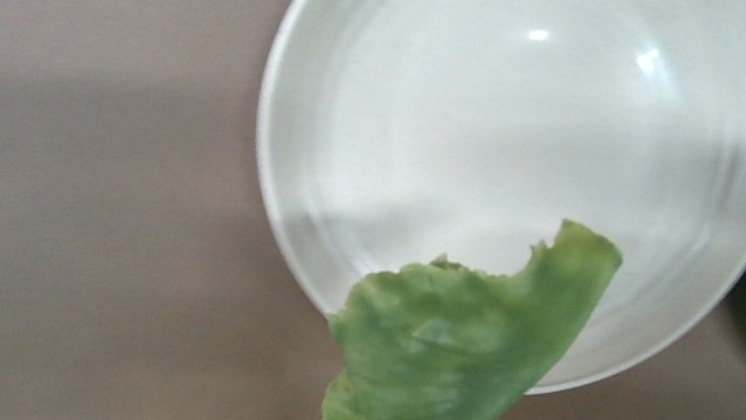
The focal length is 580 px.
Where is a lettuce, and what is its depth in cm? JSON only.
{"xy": [457, 350], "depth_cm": 13.2}
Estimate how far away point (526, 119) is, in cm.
22.7
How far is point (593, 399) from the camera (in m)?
0.28
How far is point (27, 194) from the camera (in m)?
0.22
